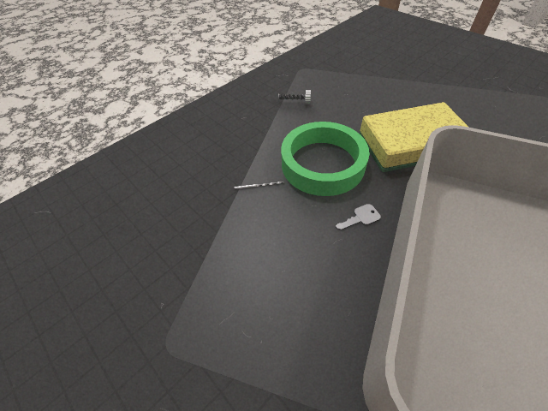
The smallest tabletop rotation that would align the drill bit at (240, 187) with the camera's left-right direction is 7°.
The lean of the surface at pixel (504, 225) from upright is 90°.
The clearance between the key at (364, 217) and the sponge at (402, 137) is 5.3cm.
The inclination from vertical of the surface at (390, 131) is 90°.
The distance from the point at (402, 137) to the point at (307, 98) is 14.6cm.
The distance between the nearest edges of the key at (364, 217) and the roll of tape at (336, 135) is 2.5cm.
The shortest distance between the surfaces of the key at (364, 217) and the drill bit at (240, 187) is 7.7cm.
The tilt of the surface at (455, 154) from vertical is 0°.
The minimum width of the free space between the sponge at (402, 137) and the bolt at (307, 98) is 8.6cm.
